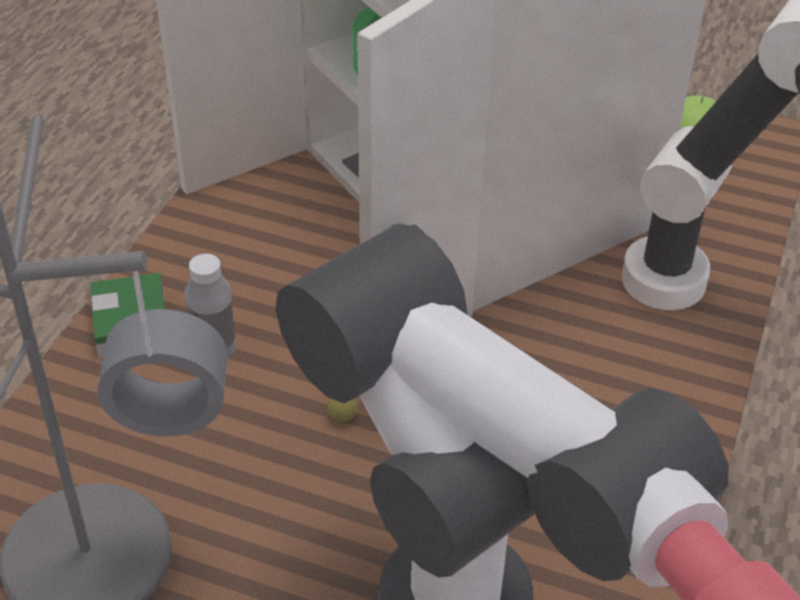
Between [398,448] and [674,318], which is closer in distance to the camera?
[398,448]

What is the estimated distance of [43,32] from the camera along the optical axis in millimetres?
3263

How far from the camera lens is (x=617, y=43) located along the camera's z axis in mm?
1264

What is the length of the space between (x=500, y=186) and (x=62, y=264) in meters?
0.520

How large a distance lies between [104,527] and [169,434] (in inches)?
6.94

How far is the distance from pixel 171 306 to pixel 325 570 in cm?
38.2

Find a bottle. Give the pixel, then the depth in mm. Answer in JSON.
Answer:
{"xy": [211, 298], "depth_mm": 1282}

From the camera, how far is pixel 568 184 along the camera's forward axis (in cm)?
135.9

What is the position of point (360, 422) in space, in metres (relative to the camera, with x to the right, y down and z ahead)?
(-0.039, 0.122, 1.285)

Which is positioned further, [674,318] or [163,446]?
[674,318]

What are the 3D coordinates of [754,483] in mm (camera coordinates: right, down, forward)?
(620, 321, 2260)

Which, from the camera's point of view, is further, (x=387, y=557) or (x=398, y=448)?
(x=387, y=557)

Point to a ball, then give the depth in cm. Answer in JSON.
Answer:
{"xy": [342, 410], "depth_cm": 126.4}

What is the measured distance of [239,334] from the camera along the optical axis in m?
1.370

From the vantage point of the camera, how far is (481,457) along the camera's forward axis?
96.9 cm

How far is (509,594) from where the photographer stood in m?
1.103

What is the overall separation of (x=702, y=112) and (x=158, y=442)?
755 mm

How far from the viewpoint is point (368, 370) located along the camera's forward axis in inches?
37.30

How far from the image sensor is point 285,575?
115.5 centimetres
